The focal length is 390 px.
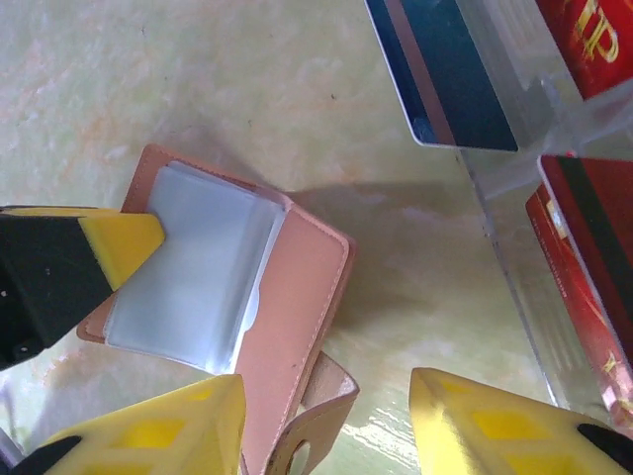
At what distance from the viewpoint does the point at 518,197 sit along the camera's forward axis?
13.8 centimetres

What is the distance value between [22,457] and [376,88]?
41.8cm

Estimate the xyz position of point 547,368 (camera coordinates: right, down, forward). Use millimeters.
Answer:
(77, 44, 129)

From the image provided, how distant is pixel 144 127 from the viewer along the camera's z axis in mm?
267

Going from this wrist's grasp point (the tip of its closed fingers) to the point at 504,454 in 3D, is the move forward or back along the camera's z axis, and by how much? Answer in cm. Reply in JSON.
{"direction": "back", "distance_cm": 3.6}

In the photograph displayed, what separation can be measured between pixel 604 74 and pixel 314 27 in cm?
14.0

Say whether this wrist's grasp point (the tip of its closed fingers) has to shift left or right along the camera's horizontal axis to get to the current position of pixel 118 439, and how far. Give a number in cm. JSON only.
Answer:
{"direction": "left", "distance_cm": 3.6}

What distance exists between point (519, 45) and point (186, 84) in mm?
192

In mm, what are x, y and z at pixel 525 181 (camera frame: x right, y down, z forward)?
(74, -20, 137)

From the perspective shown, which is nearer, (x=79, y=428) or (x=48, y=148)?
(x=79, y=428)

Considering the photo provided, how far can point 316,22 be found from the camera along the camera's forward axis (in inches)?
7.58

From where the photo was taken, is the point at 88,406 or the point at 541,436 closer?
the point at 541,436

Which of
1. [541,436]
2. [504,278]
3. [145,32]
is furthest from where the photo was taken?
[145,32]

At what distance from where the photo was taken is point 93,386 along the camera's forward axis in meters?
0.28

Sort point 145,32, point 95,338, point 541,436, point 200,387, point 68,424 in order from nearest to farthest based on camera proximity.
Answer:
point 541,436
point 200,387
point 95,338
point 145,32
point 68,424

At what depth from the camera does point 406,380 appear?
0.16 metres

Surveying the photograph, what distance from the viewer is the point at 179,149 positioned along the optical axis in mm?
244

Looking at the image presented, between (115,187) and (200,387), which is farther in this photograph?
(115,187)

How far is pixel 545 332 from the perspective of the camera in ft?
0.43

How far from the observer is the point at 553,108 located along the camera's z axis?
0.13m

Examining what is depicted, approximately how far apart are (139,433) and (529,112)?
0.499 ft

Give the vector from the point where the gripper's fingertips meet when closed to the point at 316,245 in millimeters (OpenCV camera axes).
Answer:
(-3, -33, 65)

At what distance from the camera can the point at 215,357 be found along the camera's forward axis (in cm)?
19.6

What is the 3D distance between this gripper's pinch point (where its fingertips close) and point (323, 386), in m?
0.07

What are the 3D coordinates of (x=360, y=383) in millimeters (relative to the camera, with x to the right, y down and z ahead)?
(18, 63, 167)

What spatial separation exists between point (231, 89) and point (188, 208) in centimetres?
7.8

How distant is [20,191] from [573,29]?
0.45 m
